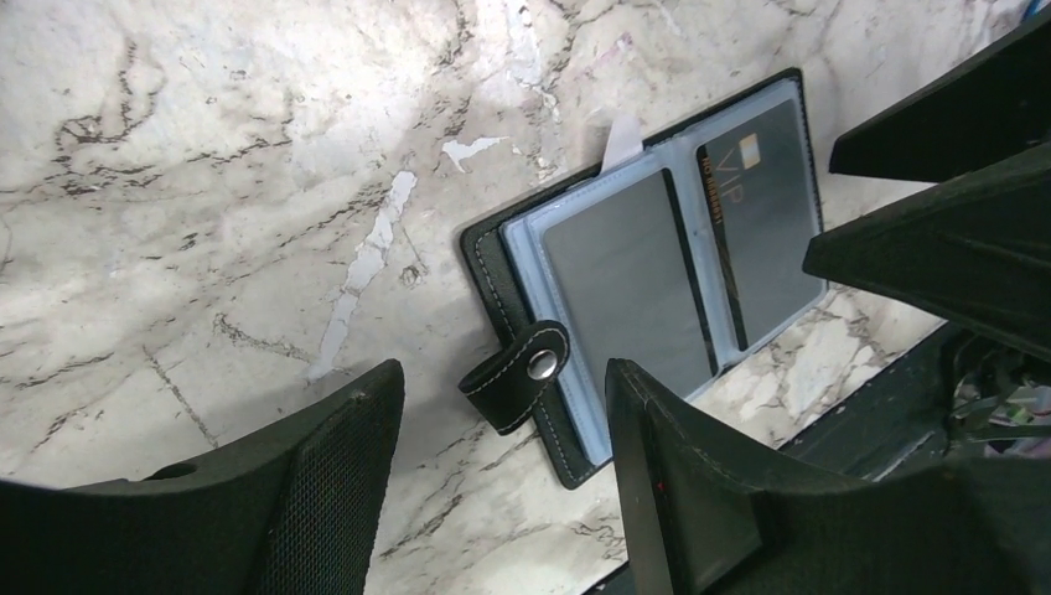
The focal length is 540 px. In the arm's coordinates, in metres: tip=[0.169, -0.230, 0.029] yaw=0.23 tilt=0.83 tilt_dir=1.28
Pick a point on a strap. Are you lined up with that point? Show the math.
Strap: pixel (505, 384)
Spot straight below the gripper: (496, 366)
Offset right in the image: about 0.003 m
Offset up in the image: about -0.006 m
Image right, in the arm's axes = (cos(yaw), sin(yaw)) = (cos(0.23), sin(0.23)) = (0.974, 0.228)
Image up, in the arm's axes = (-sin(yaw), cos(yaw)) = (-0.228, 0.974)
Move = offset right * image right + offset up * image up = 0.003 * (0.974, 0.228) + (-0.006) * (-0.228, 0.974) = (0.004, -0.005) m
Goal = tip + move = (0.169, -0.230) + (0.004, -0.005) = (0.173, -0.235) m
Length of the move = sqrt(0.004^2 + (-0.005)^2) = 0.006 m
Lined up (within 0.02 m)? 0.006 < 0.02, so yes
